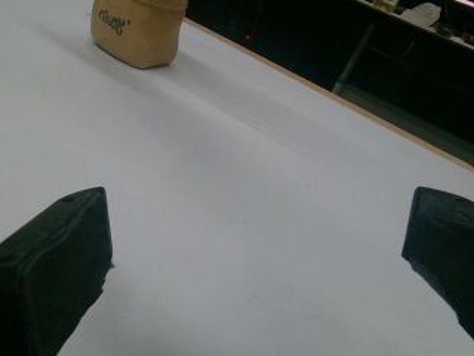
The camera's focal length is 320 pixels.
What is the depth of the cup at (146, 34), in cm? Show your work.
Actual size ~ 8.2 cm
Edges: (92, 34), (178, 34)
Size in the image = 178 - 92 = 86 px
Distance = focal length * actual size / size in the image = 320 * 8.2 / 86 = 30.5 cm
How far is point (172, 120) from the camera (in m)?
0.251
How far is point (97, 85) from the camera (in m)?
0.259
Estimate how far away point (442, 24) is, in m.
1.140
